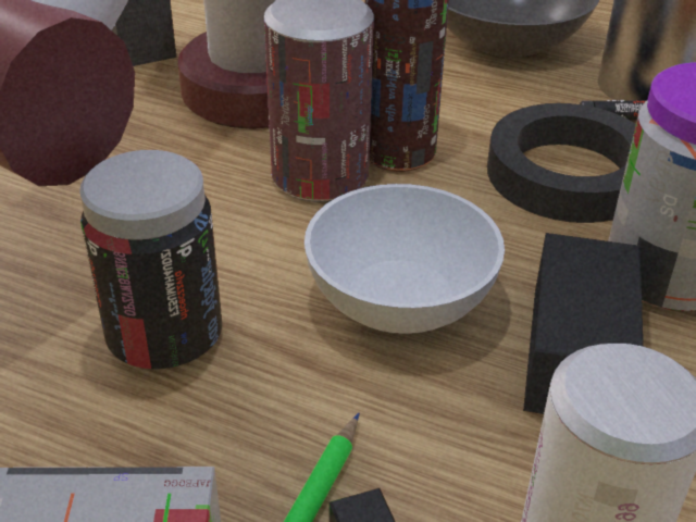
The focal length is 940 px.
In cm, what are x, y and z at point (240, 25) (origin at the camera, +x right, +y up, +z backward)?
(-7.5, 16.5, -66.3)

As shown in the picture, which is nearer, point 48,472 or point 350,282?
point 48,472

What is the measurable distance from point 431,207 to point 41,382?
242 millimetres

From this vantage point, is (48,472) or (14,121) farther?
(14,121)

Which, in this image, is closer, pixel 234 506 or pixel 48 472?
pixel 48 472

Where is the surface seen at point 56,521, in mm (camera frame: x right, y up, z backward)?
(-118, -105, -381)

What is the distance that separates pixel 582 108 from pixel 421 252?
193mm

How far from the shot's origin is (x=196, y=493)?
1.287 ft

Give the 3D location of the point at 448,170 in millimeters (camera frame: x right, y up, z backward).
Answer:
(70, 63, -654)

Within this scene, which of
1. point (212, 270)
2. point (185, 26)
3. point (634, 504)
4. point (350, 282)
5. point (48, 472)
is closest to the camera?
point (634, 504)

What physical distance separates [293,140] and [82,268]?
151 mm

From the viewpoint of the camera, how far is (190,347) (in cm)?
49.3

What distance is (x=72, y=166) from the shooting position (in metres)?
0.477

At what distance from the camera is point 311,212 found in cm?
61.3

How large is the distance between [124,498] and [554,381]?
7.31 inches

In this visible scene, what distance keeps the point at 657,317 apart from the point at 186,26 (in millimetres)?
487

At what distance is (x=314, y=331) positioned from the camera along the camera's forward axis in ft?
1.729

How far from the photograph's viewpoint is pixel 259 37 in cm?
66.9

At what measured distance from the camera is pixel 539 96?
2.413 feet

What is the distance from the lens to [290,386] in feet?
1.621

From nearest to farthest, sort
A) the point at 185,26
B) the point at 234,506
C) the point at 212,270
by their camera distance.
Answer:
the point at 234,506 < the point at 212,270 < the point at 185,26

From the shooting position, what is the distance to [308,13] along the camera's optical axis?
562 mm

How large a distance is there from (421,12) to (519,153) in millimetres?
118
